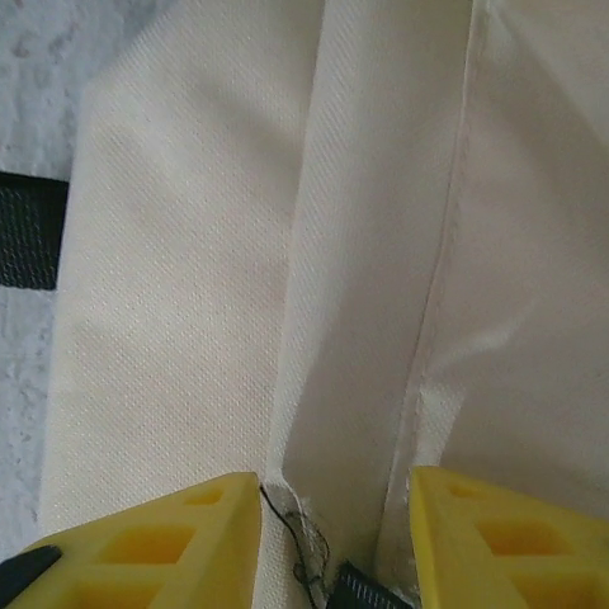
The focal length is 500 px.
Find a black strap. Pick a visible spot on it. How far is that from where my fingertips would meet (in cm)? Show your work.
Where the fingertips would meet: at (335, 492), depth: about 9.3 cm
Black strap: at (17, 212), depth: about 11.4 cm
Ahead = object depth - fingertip depth = 11.4 - 9.3 = 2.1 cm
Right of the fingertips: about -7.4 cm
Down from the fingertips: about -5.7 cm
Straight-line distance = sqrt(ahead^2 + right^2 + down^2) = sqrt(2.1^2 + (-7.4)^2 + (-5.7)^2) = 9.6 cm
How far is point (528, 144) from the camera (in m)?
0.09
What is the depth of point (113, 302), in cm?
10.9
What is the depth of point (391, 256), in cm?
9.4
